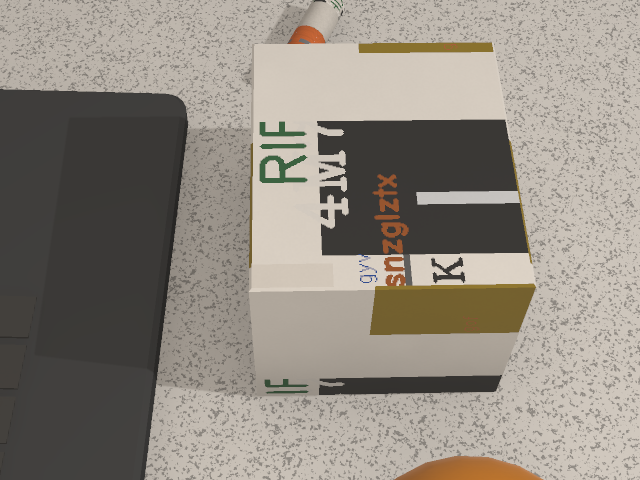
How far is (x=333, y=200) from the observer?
11.72 inches

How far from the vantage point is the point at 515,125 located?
409 mm

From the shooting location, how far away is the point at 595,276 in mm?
368

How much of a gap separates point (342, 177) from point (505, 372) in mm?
97

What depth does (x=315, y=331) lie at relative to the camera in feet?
0.99

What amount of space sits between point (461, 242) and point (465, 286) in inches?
0.58

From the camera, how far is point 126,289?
0.35 meters

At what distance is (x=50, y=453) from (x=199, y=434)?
0.159 feet

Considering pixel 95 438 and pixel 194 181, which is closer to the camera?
pixel 95 438

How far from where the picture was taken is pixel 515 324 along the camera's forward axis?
301 mm

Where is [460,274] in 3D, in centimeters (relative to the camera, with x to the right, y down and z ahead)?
(4.0, 1.0, 28.4)

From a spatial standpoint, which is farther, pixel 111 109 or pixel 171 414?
pixel 111 109

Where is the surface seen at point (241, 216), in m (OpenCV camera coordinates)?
(-0.030, -0.009, 0.381)

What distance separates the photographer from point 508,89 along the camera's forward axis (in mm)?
420

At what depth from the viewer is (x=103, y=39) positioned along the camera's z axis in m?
0.43

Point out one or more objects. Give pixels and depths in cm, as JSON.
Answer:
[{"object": "box", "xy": [383, 220], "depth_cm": 29.4}]

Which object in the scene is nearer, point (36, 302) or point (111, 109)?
point (36, 302)
